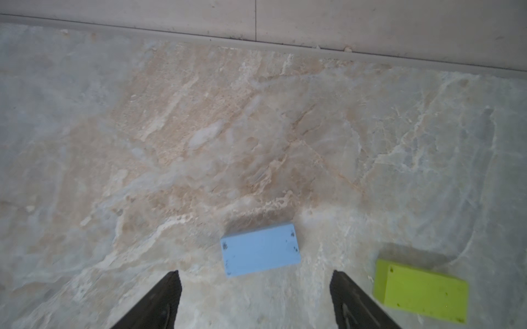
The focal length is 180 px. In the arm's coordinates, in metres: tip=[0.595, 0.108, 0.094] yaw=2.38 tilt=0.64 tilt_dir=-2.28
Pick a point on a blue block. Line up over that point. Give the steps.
Blue block: pixel (262, 249)
Going straight down, the gripper lands at: (254, 258)
Gap right in the image ≈ 0.006 m
Gap up in the image ≈ 0.006 m
Image right, in the arm's axes = (cos(yaw), sin(yaw)) = (cos(2.38), sin(2.38)) = (-0.724, 0.690)
Image up, in the arm's axes = (-sin(yaw), cos(yaw)) = (-0.690, -0.724)
Move = gap right × image right + gap up × image up = 0.006 × (-0.724, 0.690) + 0.006 × (-0.690, -0.724) = (-0.008, 0.000) m
New position = tip + move = (0.595, 0.108) + (-0.008, 0.000) = (0.587, 0.108) m
Distance to move = √((-0.008)² + 0.000²) = 0.008 m
Lined up before the move (within 0.02 m)? 0.008 < 0.02, so yes
